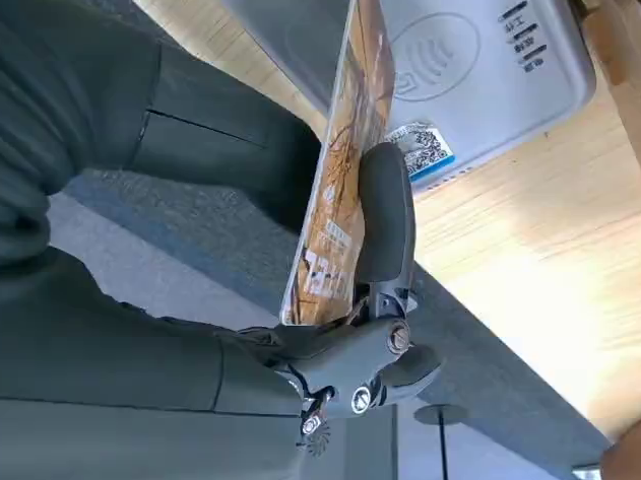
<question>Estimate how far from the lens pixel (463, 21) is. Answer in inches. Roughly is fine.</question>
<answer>Pixel (463, 21) appears at a camera distance of 5 inches.</answer>
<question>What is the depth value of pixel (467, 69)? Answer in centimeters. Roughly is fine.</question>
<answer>The z-distance from the camera to pixel (467, 69) is 14 centimeters.</answer>
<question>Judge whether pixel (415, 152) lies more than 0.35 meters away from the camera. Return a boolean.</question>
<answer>false</answer>
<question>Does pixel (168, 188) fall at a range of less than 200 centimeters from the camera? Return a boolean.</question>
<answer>true</answer>
